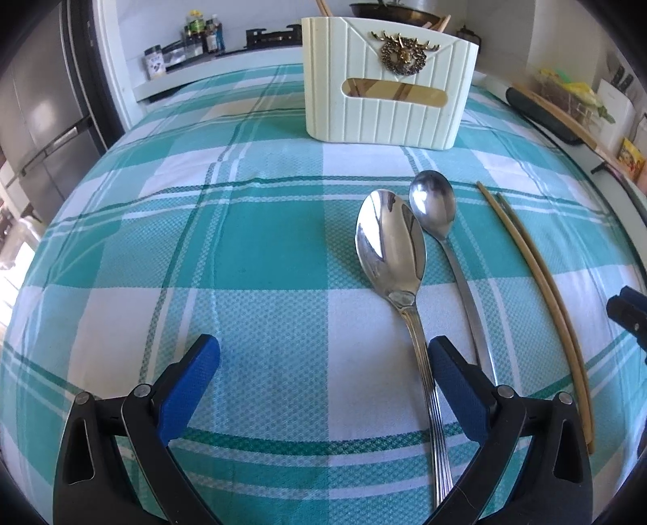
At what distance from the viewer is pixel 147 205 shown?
17.6 centimetres

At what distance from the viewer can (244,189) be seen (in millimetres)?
179

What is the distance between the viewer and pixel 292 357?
11.0 centimetres

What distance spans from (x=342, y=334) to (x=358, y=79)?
197 mm

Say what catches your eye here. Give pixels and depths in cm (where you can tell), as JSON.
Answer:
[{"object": "cream utensil holder", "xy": [384, 81], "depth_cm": 16.4}, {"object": "fridge", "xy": [44, 117]}, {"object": "large spoon", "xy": [392, 250], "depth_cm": 12.7}, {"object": "smaller spoon", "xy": [435, 206], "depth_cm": 14.8}]

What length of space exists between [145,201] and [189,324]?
14.0cm

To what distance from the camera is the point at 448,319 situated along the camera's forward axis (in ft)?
0.386

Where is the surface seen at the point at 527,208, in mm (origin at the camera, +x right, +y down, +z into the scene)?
(197, -56, 173)

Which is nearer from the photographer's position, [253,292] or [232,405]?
[232,405]

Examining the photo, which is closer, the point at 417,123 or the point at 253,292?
the point at 253,292

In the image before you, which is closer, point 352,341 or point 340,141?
point 352,341

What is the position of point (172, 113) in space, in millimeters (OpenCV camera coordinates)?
(-269, -279, 330)

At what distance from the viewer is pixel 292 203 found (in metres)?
0.168

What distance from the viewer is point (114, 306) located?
0.121m

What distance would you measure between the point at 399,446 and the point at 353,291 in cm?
8.1

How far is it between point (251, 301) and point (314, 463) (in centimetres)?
8.6

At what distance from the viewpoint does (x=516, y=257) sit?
140 millimetres

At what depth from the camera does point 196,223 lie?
6.29 inches
